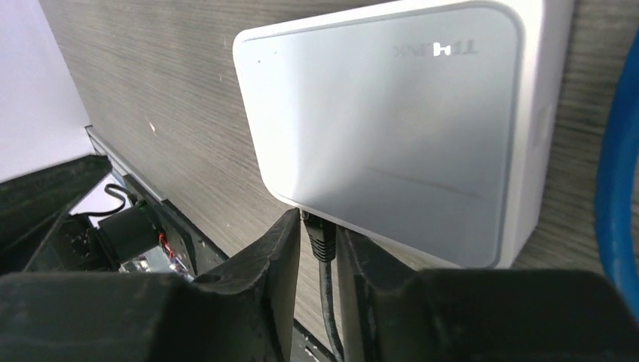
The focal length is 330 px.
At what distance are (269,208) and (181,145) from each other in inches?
4.75

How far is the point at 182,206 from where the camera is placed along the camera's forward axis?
0.350m

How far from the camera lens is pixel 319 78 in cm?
9.6

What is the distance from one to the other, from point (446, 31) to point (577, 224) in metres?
0.061

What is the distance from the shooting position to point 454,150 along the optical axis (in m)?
0.075

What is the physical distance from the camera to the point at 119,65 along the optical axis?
0.307m

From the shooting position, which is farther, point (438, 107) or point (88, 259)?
point (88, 259)

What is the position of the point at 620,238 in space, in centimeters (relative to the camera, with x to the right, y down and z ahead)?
(6.7, 1.3, 7.2)

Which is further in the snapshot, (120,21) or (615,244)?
(120,21)

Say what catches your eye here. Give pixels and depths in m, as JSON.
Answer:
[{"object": "white switch", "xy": [392, 128], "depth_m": 0.084}, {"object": "black plug", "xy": [320, 237], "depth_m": 0.139}]

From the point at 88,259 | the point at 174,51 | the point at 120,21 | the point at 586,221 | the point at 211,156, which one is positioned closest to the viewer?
the point at 586,221

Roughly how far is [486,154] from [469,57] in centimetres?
2.0

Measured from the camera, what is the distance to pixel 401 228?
0.096m

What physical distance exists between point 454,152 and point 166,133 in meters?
0.277

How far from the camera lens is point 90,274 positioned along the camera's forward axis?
35mm

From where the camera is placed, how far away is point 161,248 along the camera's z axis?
441 mm

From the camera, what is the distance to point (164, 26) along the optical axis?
0.207 m

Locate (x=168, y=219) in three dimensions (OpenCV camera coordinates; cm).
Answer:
(-18.4, 4.4, 39.0)
